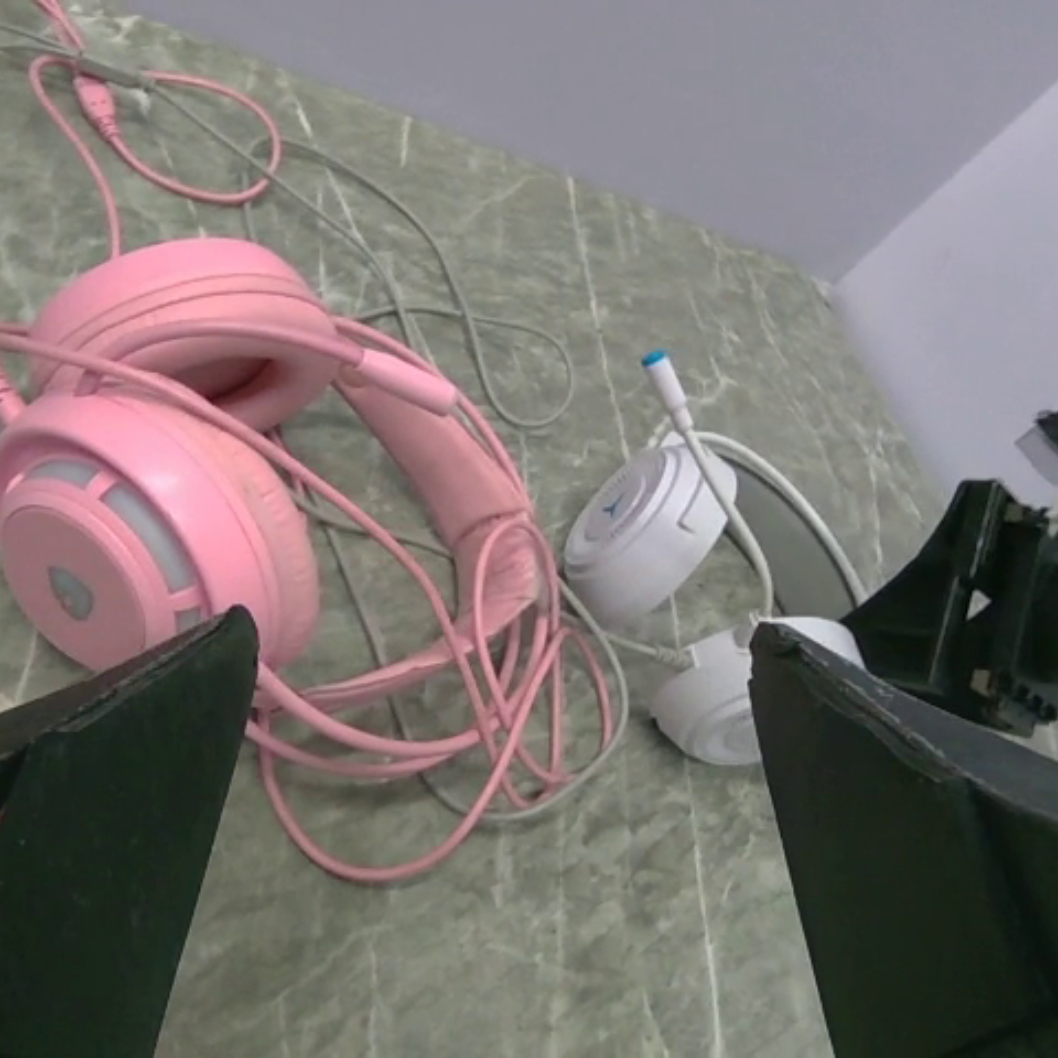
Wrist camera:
For a person standing where the camera is and facing the same way, which hand, left or right, is farther from the pink headphones?
a) right b) left
a)
If this photo were flipped left to right, would the pink headphones appear to the right or left of the white ear cup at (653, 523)?
a) right b) left
a)
Suppose one were moved onto the camera's line of sight to the other, both keeping their distances. Which of the white ear cup or the pink headphones would be blocked?
a) the pink headphones b) the white ear cup
b)
